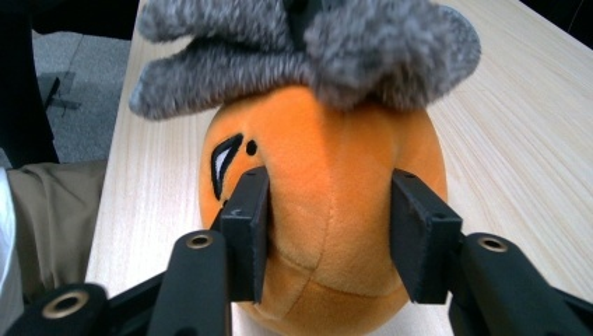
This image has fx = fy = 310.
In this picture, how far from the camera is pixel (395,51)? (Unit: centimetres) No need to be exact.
About 8 centimetres
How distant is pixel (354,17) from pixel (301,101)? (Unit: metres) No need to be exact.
About 0.03 metres
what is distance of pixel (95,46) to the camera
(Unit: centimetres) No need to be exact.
About 141 centimetres
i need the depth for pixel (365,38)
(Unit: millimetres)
About 80 millimetres
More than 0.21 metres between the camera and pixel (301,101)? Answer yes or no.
No
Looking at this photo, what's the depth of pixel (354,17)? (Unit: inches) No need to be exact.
About 3 inches
